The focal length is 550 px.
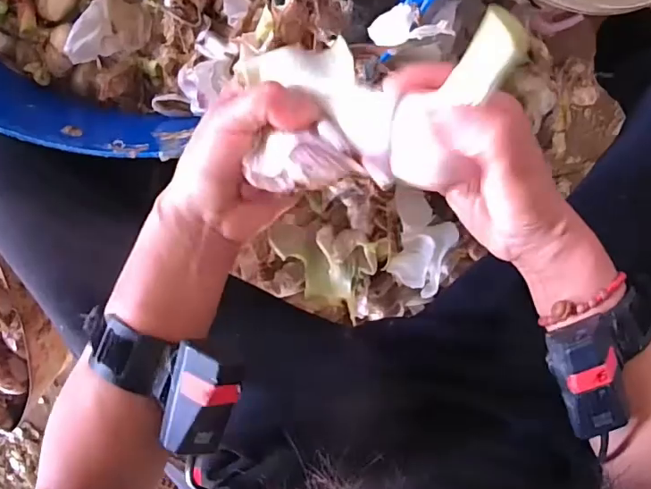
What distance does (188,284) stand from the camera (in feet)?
1.00

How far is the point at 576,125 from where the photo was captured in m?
0.80

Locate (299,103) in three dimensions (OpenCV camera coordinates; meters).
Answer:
(-0.014, -0.072, 0.275)

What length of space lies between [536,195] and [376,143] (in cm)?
8.6

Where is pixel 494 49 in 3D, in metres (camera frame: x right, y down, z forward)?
(0.077, -0.087, 0.230)

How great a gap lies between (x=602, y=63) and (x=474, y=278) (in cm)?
30.0

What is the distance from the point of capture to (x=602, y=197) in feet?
1.37

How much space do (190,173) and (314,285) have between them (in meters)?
0.36

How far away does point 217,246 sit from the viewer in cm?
30.4

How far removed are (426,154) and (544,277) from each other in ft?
0.36

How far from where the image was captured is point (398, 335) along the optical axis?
1.397ft

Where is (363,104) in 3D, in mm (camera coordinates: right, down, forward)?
(19, -70, 268)

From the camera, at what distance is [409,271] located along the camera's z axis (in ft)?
1.83

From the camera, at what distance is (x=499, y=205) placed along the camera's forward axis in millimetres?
276

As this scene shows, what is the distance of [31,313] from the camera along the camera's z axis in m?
0.54

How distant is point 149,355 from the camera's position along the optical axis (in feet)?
0.98
